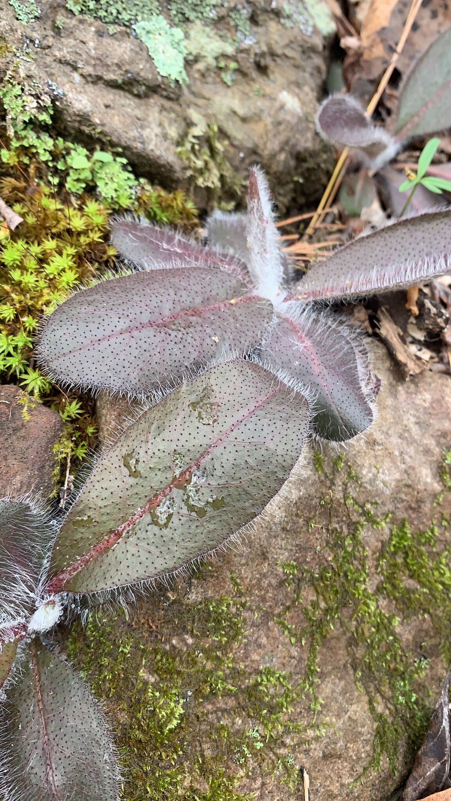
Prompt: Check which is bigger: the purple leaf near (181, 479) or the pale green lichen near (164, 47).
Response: The purple leaf

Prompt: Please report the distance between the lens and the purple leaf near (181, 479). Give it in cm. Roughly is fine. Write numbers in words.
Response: Fifteen centimetres

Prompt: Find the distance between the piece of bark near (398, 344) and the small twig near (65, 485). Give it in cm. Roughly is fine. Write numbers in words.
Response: Eleven centimetres

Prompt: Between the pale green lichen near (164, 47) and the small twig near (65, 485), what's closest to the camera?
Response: The small twig

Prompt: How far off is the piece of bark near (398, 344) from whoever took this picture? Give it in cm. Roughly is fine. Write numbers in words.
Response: Twenty centimetres

